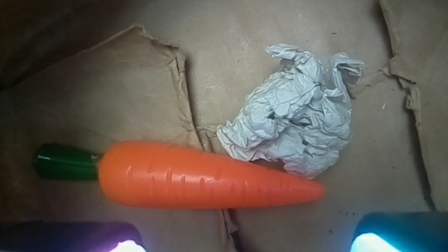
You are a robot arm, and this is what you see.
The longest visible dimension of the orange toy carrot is 126 mm.
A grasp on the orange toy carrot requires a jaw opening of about 24 mm.
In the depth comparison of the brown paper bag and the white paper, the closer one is the white paper.
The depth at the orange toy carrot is 104 mm.
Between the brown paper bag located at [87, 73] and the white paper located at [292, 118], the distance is 97 mm.
